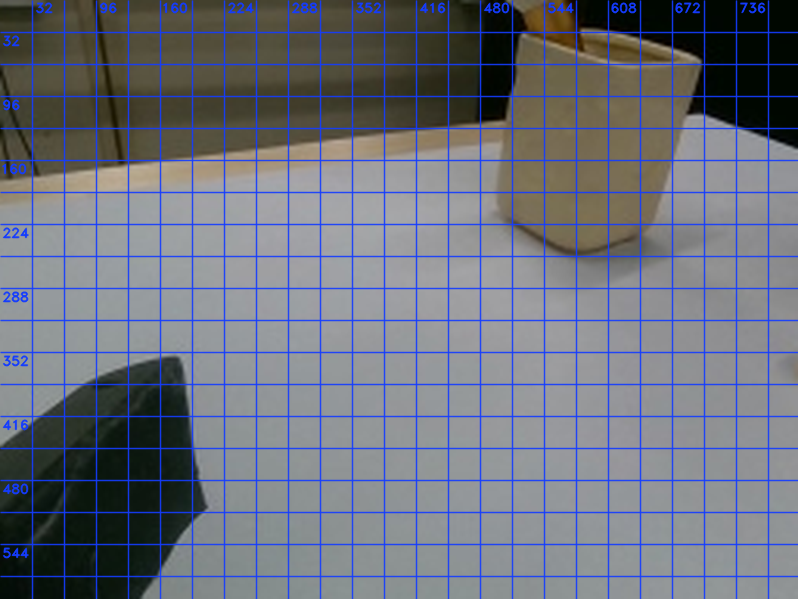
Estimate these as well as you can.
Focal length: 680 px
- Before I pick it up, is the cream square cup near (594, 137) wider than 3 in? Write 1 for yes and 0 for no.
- 1
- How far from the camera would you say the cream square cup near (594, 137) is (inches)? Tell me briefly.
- Roughly 13.9 in.
